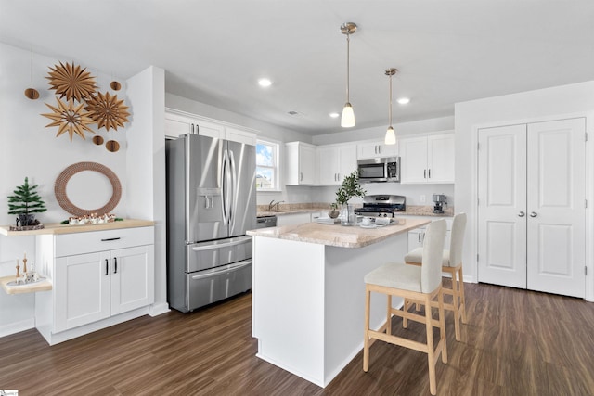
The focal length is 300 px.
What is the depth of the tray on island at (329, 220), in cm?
279.7
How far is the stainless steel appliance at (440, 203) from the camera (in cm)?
487.1
